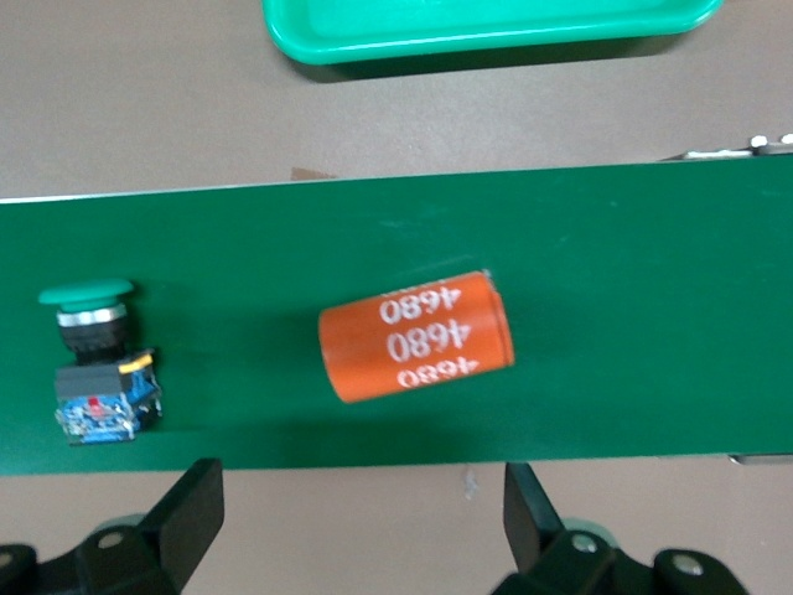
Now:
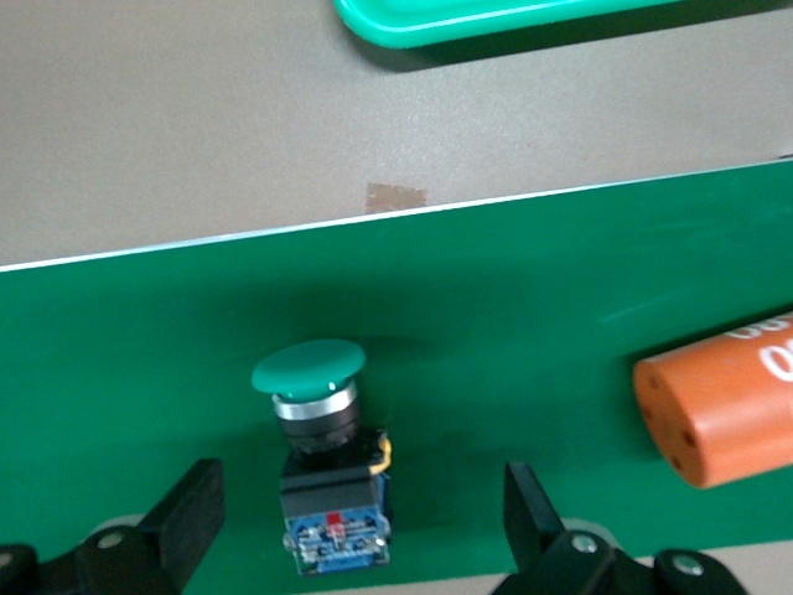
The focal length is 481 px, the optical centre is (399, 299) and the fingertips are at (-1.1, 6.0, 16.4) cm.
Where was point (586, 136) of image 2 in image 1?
[464, 143]
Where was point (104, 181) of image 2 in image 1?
[89, 149]
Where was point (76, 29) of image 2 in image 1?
[77, 31]
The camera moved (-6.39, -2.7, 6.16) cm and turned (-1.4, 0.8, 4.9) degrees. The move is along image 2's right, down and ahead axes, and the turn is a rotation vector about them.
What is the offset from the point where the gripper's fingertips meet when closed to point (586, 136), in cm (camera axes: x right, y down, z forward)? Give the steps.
Same point in image 1: (464, 143)
Lens distortion: small
Without the rotation = (464, 143) rotated by (1.4, -0.8, -4.9) degrees = (444, 125)
Shift in x = 444 - 586 = -142 px
Pixels from centre = 444 - 399 = 45 px
Depth = (focal length * move right - pixels from centre * move ahead) / shift = (481 * (-6.39) - 45 * 6.16) / (-142) = (-3073.59 - 277.2) / (-142) = -3350.79 / (-142) = 23.6 cm
Right of the camera = (x - centre x) * depth / focal length = (586 - 399) * 23.6 / 481 = 9.2 cm
Down from the camera = (y - centre y) * depth / focal length = (136 - 299) * 23.6 / 481 = -8.0 cm
Offset = (right, down, depth) - fingertips = (9.2, -8.0, 23.6) - (-1.1, 6.0, 16.4) = (10.3, -14.0, 7.2) cm
Between the fingers? no
